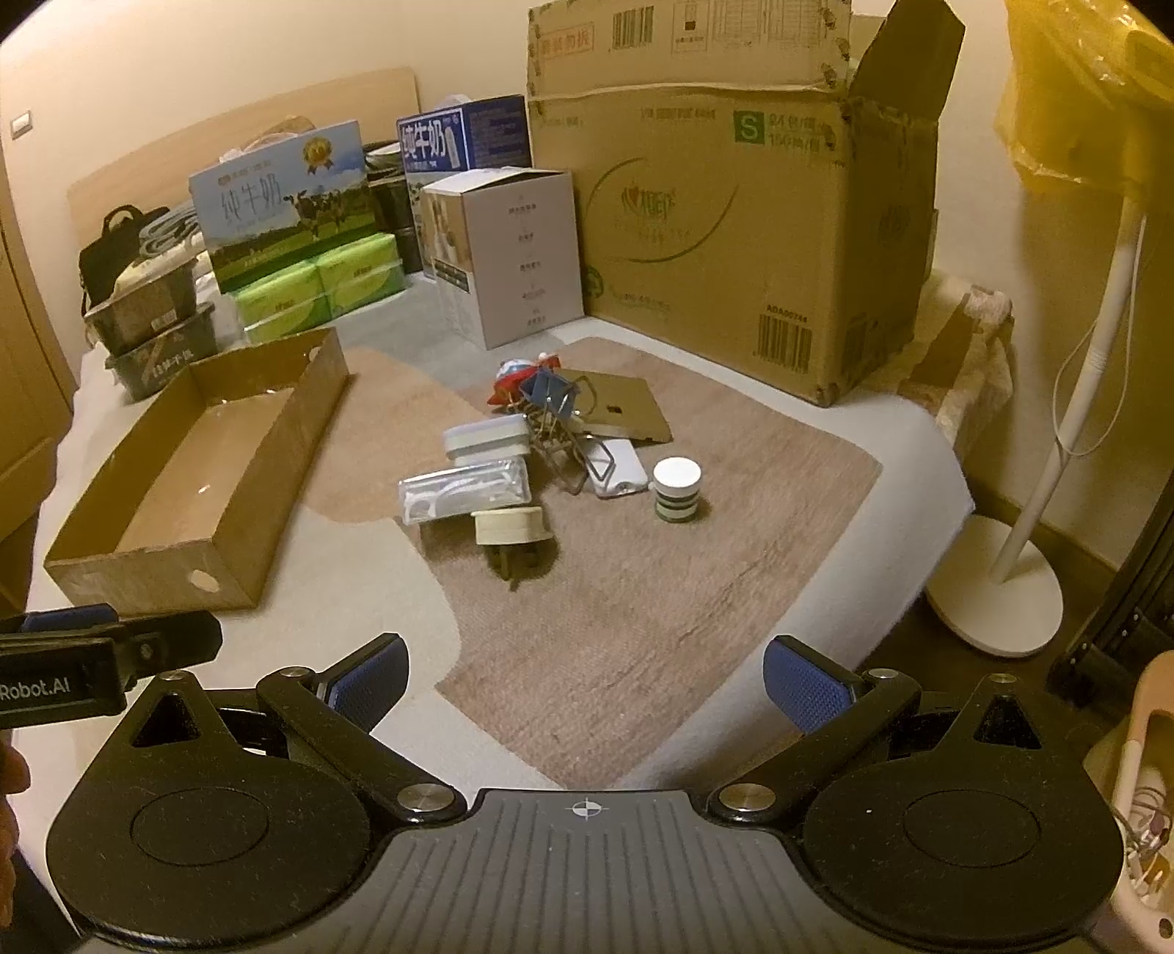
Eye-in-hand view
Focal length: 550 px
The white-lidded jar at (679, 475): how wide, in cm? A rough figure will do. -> 3
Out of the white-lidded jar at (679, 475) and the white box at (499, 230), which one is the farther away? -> white box
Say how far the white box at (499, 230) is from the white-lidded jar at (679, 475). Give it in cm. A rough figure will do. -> 35
